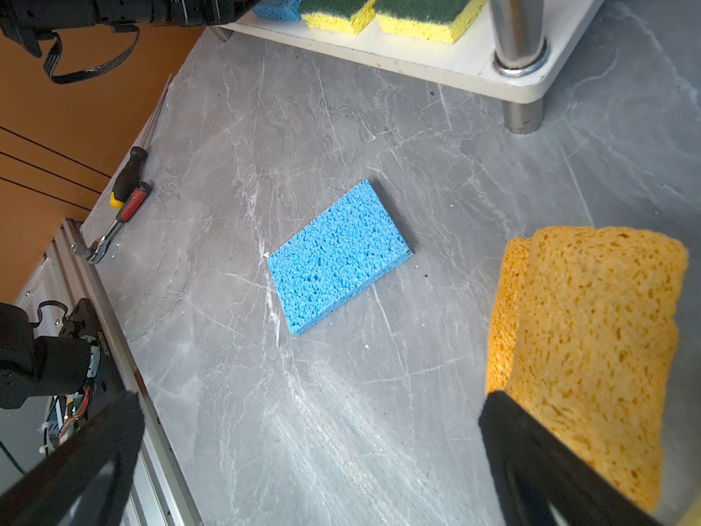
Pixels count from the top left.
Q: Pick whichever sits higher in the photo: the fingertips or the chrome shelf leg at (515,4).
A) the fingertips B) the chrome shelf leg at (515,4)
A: B)
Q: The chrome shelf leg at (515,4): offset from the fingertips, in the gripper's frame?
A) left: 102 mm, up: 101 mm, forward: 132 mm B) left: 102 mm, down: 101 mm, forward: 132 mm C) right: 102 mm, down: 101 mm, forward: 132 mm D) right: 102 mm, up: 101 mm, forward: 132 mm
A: D)
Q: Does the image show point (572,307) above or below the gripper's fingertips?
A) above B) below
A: A)
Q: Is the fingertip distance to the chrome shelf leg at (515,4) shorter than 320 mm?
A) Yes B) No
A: A)
